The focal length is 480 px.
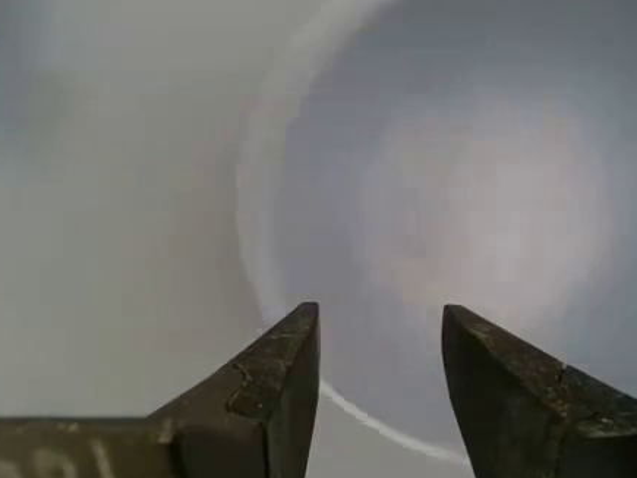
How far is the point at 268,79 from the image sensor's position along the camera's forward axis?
0.210 m

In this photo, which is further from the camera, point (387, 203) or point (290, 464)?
point (387, 203)

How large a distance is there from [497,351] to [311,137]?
0.147 meters

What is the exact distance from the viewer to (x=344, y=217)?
210 mm

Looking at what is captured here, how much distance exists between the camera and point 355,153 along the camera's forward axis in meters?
0.208

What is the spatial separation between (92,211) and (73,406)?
0.092m

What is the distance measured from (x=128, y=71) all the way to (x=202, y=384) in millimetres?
185

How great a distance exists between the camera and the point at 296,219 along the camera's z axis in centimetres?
20.9

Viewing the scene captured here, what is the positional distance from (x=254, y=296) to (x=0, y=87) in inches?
5.74

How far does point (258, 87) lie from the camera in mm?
211

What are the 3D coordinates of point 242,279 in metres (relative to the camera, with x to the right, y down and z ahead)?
(-0.034, 0.018, 0.217)

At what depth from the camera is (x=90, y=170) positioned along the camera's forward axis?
21.6 cm

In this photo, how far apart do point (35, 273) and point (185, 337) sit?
7.4cm

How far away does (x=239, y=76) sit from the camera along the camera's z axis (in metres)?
0.210

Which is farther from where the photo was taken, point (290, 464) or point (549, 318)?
point (549, 318)

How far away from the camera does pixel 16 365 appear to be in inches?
8.81

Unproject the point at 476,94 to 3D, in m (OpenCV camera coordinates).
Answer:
(0.070, -0.064, 0.206)

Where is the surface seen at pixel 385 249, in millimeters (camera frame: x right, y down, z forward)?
(30, 5, 210)

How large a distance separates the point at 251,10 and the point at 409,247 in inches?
4.91

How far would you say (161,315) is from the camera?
22.0cm
